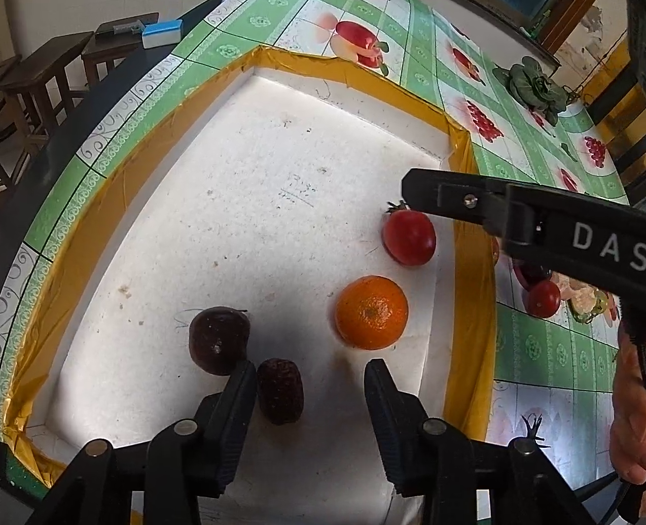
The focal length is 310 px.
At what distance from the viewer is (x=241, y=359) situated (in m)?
0.12

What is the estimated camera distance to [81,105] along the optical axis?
0.18 meters

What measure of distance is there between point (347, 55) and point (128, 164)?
262 mm

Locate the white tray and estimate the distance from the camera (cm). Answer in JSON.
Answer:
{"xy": [468, 279], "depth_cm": 16.5}

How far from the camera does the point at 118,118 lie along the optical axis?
0.504ft

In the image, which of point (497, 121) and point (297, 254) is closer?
point (297, 254)

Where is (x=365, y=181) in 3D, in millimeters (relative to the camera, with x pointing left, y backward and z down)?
(-30, -212, -56)

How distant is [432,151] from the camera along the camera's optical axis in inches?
9.81

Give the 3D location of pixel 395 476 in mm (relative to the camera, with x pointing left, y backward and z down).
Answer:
(-19, -64, 53)

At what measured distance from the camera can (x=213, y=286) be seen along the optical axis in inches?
5.82

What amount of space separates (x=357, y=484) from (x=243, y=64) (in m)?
0.28

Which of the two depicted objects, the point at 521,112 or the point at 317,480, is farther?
the point at 521,112

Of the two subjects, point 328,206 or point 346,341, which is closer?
point 346,341

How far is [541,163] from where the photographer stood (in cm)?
36.2

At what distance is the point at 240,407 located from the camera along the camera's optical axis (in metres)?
0.09

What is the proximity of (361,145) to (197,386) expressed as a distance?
19.8cm

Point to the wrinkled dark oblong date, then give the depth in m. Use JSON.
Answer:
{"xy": [279, 390], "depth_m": 0.121}

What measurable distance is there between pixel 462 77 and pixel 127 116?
479 millimetres

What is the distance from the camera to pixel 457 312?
0.534 feet
